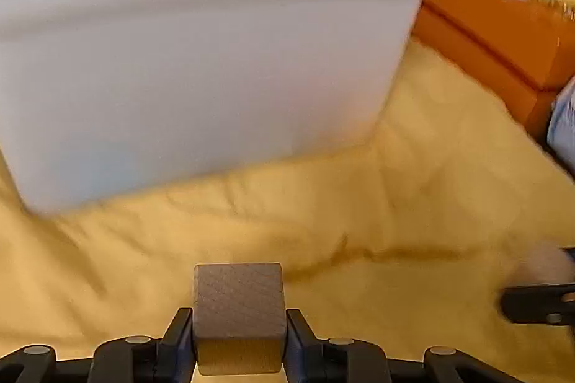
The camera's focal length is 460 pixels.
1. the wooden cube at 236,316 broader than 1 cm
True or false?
True.
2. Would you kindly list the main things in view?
Wooden cube, dark gripper, white container, yellow cloth, orange box-like object
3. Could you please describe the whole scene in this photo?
A dark gripper holds a wooden cube above a wrinkled yellow cloth. A large white container sits behind it, with an orange box-like object at the upper right. Part of another dark object shows at the right edge.
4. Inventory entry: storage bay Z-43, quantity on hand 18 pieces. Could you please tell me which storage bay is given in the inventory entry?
Bay Z-43
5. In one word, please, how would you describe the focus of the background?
Blurry
